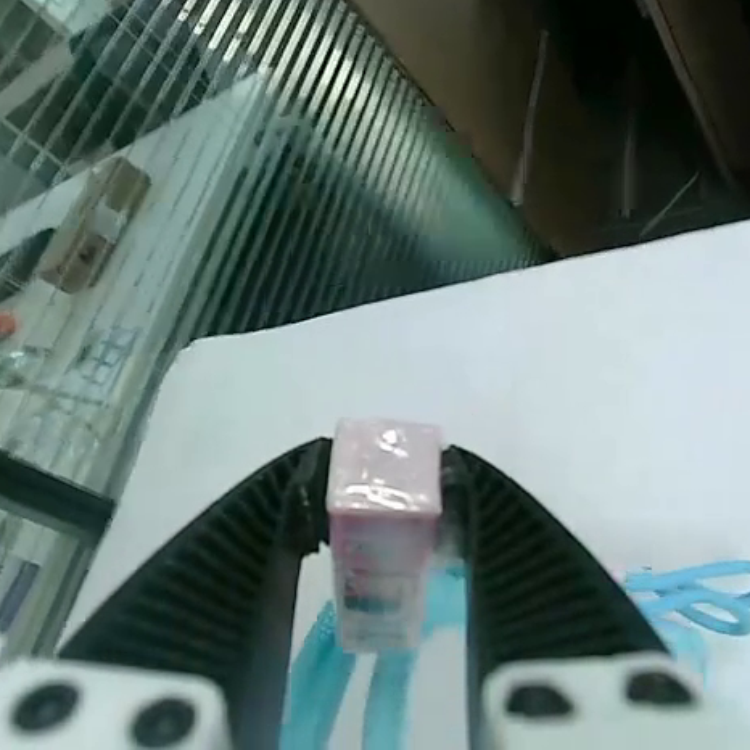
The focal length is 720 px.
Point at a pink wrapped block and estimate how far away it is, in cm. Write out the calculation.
Position in the image: (387, 541)
Edges: (329, 536), (436, 536)
Span in the image = 436 − 329 = 107 px
Actual span ≈ 1.9 cm
Depth = focal length × actual span ÷ span in the image = 720 × 1.9 ÷ 107 = 12.8 cm
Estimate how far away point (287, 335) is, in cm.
65.6
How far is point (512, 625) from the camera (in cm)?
9.0
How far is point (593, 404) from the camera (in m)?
0.429
